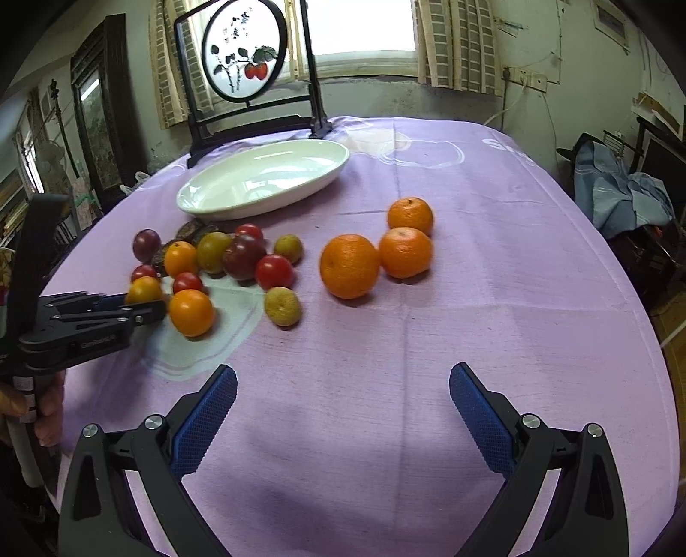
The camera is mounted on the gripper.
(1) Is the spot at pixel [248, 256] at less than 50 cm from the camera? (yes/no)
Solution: yes
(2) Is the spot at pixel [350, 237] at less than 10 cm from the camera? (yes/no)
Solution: no
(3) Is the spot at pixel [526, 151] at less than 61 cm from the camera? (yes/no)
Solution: no
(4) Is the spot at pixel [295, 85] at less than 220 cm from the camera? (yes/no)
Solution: yes
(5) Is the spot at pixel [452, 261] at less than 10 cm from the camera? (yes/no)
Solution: no
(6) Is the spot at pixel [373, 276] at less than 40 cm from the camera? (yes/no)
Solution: yes
